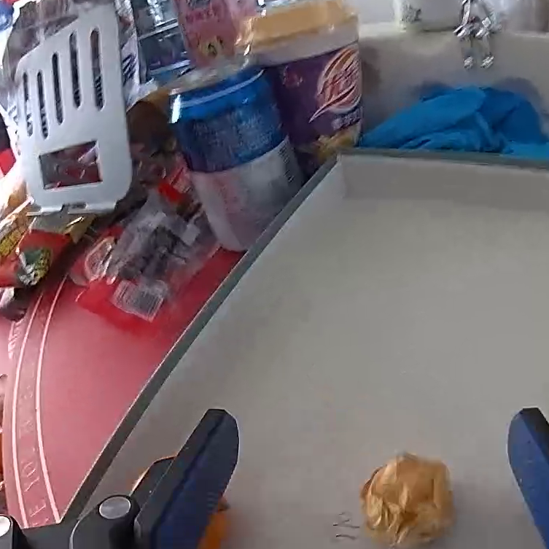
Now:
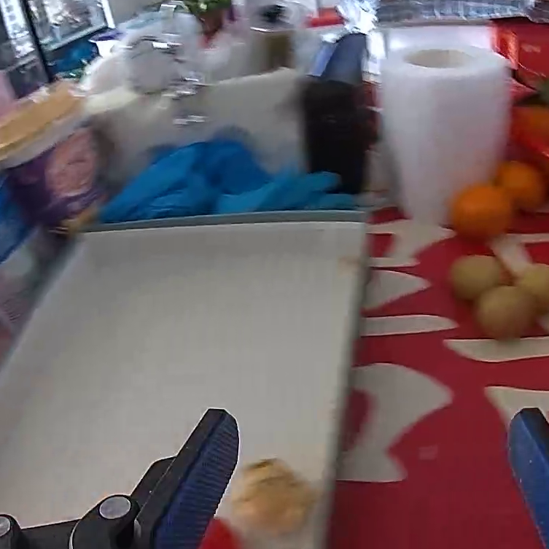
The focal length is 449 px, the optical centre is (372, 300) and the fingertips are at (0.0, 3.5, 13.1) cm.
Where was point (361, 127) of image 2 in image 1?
out of view
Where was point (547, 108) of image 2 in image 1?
out of view
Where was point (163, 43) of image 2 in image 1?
out of view
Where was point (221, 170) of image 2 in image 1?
[506, 117]
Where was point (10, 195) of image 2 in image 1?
[269, 91]
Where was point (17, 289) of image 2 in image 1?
[260, 197]
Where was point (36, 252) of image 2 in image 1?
[286, 162]
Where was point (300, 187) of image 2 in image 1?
out of view
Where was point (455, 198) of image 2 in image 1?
out of view
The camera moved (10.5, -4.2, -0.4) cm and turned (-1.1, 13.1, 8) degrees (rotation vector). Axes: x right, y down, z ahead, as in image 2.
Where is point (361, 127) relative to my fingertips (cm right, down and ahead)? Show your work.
Same point in image 1: out of view, so can't triangulate
Depth by eye: about 27.1 cm
Right of the camera: about -0.7 cm
Down from the camera: about -11.0 cm
From the fingertips = (right, down, depth) - fingertips = (-0.7, -11.0, 27.1) - (0.0, 3.5, 13.1) = (-0.7, -14.5, 14.0) cm
Between the fingers? no
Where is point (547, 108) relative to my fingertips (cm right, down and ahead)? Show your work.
Same point in image 1: out of view, so can't triangulate
Depth by eye: about 26.4 cm
Right of the camera: about 11.7 cm
Down from the camera: about -12.8 cm
From the fingertips = (right, down, depth) - fingertips = (11.7, -12.8, 26.4) - (0.0, 3.5, 13.1) = (11.7, -16.3, 13.3) cm
Between the fingers? no
